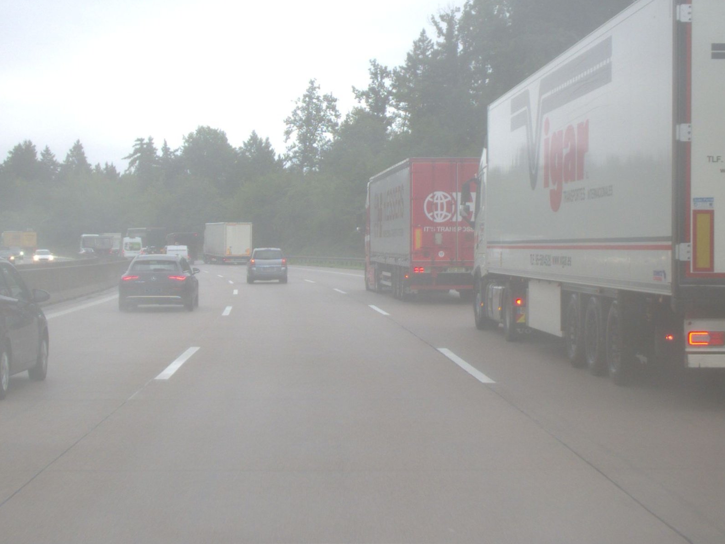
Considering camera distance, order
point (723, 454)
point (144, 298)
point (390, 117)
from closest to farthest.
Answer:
point (723, 454)
point (144, 298)
point (390, 117)

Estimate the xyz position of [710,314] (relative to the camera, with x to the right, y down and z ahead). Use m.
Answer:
(3.00, 0.36, 13.57)

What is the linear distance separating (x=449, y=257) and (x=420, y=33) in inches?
232

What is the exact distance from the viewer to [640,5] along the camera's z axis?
13.4 meters

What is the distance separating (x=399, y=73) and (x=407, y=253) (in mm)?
7638

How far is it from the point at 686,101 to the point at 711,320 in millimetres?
1885

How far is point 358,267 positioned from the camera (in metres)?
41.4

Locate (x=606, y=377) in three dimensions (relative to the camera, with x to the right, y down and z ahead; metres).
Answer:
(2.12, 0.91, 13.62)

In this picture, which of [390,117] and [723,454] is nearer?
[723,454]

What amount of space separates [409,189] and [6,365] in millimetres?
27990

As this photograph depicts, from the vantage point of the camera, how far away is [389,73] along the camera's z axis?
41.1m

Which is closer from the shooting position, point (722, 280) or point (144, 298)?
point (722, 280)

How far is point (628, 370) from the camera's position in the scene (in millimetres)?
13596

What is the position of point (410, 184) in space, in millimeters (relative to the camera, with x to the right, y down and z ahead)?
(1283, -2314, 41443)

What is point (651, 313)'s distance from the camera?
1363 cm

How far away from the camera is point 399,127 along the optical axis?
4116 cm

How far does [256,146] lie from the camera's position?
135 feet

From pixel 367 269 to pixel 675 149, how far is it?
28.0 metres

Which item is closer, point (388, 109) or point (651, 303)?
point (651, 303)

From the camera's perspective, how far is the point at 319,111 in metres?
41.3

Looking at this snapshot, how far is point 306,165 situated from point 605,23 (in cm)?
2795

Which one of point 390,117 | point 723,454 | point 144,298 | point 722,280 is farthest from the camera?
point 390,117

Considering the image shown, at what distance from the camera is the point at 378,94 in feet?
135
